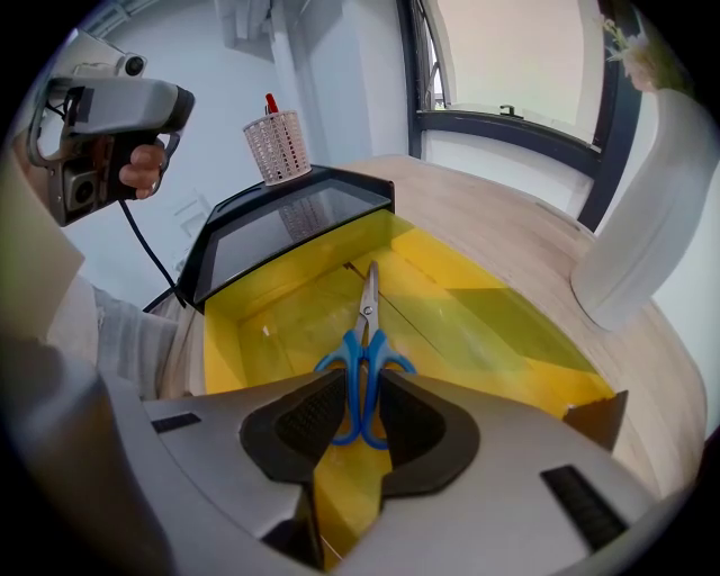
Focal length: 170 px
wooden table pixel: column 505, row 214
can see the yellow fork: no
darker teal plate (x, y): not found
the yellow container at column 494, row 303 camera depth (centimetres): 11
viewer distance to the scissors (centimetres): 13
